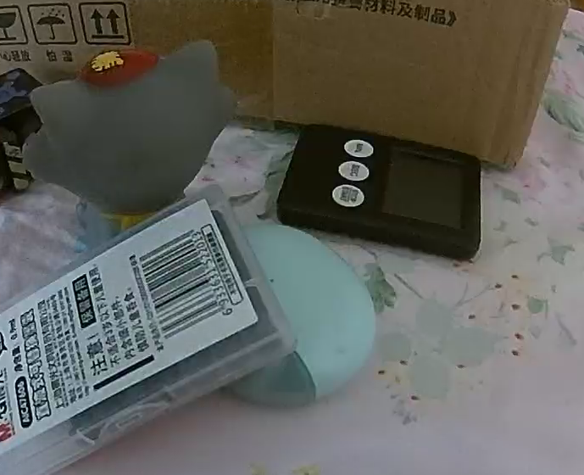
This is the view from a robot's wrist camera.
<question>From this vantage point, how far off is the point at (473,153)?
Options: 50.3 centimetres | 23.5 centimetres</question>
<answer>23.5 centimetres</answer>
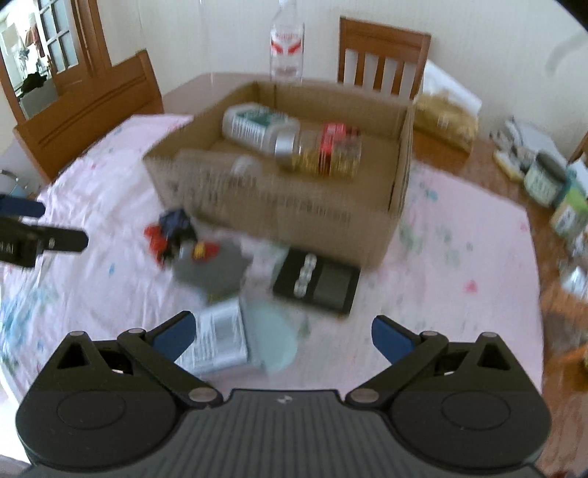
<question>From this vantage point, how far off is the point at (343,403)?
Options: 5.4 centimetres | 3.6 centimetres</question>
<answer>5.4 centimetres</answer>
